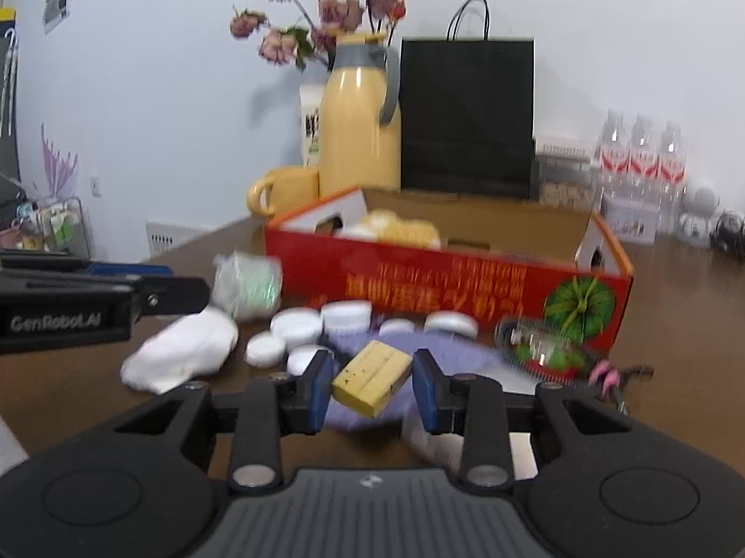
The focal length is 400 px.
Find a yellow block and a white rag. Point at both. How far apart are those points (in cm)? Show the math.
Yellow block: at (373, 377), depth: about 11.9 cm
White rag: at (178, 353), depth: about 26.9 cm
Gap across the image: about 14.9 cm
Depth gap = 26.9 - 11.9 = 15.0 cm
Distance = sqrt(gap across the image^2 + depth gap^2) = sqrt(14.9^2 + 15.0^2) = 21.1 cm
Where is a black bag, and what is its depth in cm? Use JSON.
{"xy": [467, 116], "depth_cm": 65.8}
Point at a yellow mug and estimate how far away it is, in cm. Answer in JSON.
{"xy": [281, 189], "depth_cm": 64.4}
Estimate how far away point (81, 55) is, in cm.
118.6
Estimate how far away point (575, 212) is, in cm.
45.5
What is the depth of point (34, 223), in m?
1.25
